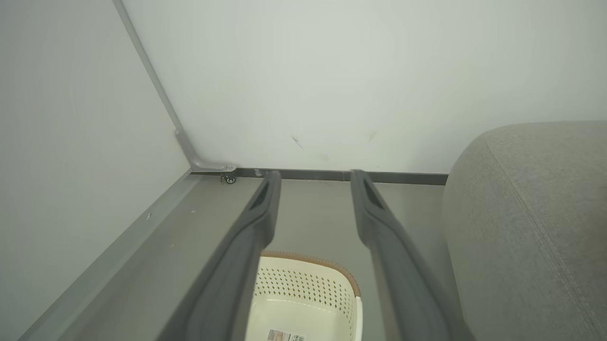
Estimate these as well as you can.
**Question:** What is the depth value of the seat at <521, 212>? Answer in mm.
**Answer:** About 299 mm.

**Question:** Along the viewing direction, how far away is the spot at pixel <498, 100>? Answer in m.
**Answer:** Approximately 0.610 m.

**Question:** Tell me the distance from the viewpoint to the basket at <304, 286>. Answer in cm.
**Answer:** The basket at <304, 286> sits about 58.5 cm away.

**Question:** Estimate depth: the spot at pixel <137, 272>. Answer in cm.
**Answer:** I'd estimate 76.3 cm.

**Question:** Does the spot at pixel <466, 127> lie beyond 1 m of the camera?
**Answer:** nope

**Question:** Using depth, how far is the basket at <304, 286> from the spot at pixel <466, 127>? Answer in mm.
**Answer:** 645 mm or so.

